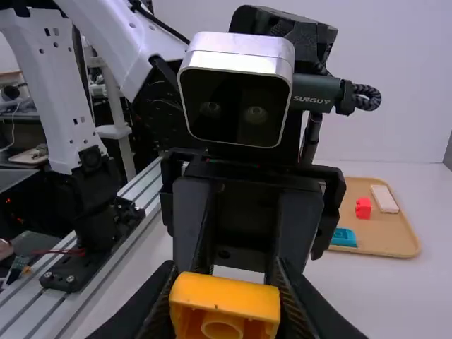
(1) What lateral offset separates the yellow block from the gripper's fingertips, in millimeters? Tell me briefly.
Solution: Probably 4mm to the left.
(2) Where along the depth axis is the yellow block, counting from the camera, in millimeters? Tell me briefly.
Solution: Somewhere near 75mm.
